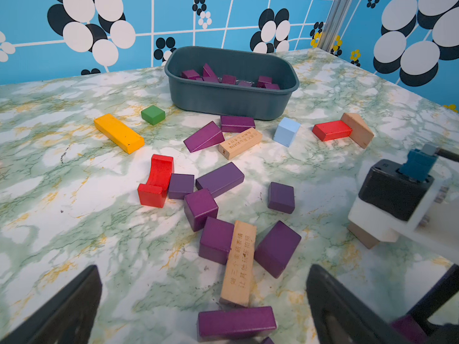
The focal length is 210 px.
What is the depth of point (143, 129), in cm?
36.3
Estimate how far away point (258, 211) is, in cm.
26.5
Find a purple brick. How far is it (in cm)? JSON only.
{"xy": [274, 252], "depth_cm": 20.9}
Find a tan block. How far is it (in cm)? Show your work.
Location: (238, 270)
Opposite edges: (227, 261), (252, 266)
Size in pixels = sqrt((252 - 227)**2 + (266 - 261)**2) = 25 px
True size ~ 2.5 cm
Depth = focal length * true size / size in pixels = 210 * 2.5 / 25 = 21.0 cm
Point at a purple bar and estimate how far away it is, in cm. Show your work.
Location: (246, 322)
Opposite edges: (197, 327), (275, 320)
Size in pixels = sqrt((275 - 197)**2 + (327 - 320)**2) = 78 px
True size ~ 6.0 cm
Depth = focal length * true size / size in pixels = 210 * 6.0 / 78 = 16.2 cm
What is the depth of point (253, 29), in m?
0.622
